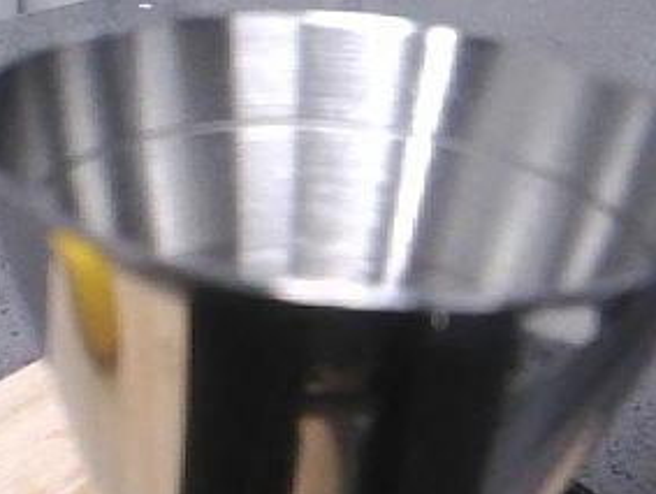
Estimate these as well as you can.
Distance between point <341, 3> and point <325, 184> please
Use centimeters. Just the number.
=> 66.6
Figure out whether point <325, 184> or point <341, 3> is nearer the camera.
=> point <325, 184>
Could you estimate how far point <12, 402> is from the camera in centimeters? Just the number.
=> 34.9
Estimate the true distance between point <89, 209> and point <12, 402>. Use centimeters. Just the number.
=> 27.0
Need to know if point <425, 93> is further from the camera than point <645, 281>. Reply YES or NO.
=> YES
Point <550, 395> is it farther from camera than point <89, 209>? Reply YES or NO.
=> NO
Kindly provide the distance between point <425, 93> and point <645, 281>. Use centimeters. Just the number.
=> 4.5
